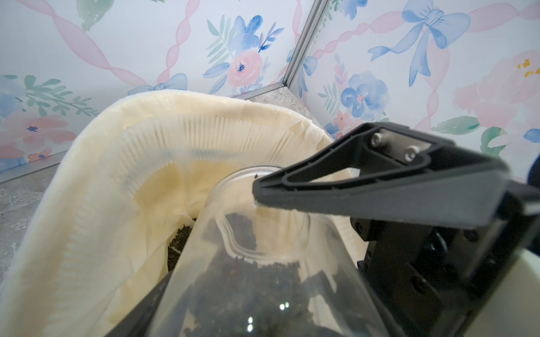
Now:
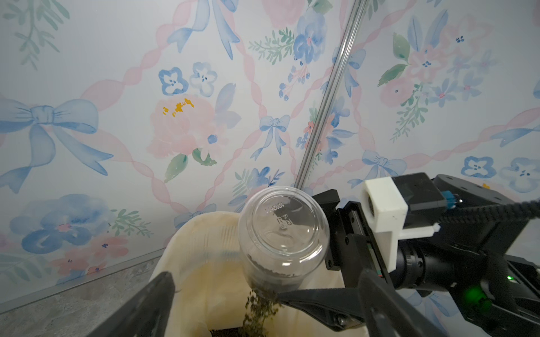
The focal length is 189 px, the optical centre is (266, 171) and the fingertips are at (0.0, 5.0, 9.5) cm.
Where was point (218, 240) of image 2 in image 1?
[180, 135]
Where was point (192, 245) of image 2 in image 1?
[134, 144]
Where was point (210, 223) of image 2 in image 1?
[157, 111]
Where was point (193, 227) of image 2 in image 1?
[123, 118]
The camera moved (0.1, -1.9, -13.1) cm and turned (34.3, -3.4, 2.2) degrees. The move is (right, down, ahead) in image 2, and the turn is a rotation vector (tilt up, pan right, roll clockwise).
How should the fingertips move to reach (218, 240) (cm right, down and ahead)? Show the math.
In image 1: (180, 135)
Lens distortion: small
With the camera's turn undone = (180, 135) rotated by (-34.3, 3.4, -2.2) degrees = (188, 256)
Shift in x = 188 - 218 = -30 px
Pixels from centre = 188 - 266 = -78 px
Depth = (focal length * move right - pixels from centre * move ahead) / shift = (189 * 0.1 - (-78) * (-13.1)) / (-30) = (18.9 - 1021.8) / (-30) = -1002.9 / (-30) = 33.4 cm
Right of the camera ~ -8.5 cm
Down from the camera ~ 11.4 cm
From the fingertips = (right, down, depth) - fingertips = (-8.5, 11.4, 33.4) - (0.0, 5.0, 9.5) = (-8.5, 6.4, 23.9) cm
If I closed now, would that point be between the fingertips? no
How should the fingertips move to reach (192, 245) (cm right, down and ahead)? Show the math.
In image 1: (134, 144)
Lens distortion: small
With the camera's turn undone = (134, 144) rotated by (-34.3, 3.4, -2.2) degrees = (138, 268)
Shift in x = 138 - 192 = -54 px
Pixels from centre = 138 - 266 = -128 px
Depth = (focal length * move right - pixels from centre * move ahead) / shift = (189 * 0.1 - (-128) * (-13.1)) / (-54) = (18.9 - 1676.8) / (-54) = -1657.9 / (-54) = 30.7 cm
Right of the camera ~ -12.0 cm
Down from the camera ~ 11.2 cm
From the fingertips = (right, down, depth) - fingertips = (-12.0, 11.2, 30.7) - (0.0, 5.0, 9.5) = (-12.0, 6.2, 21.2) cm
If I closed now, would that point be between the fingertips? no
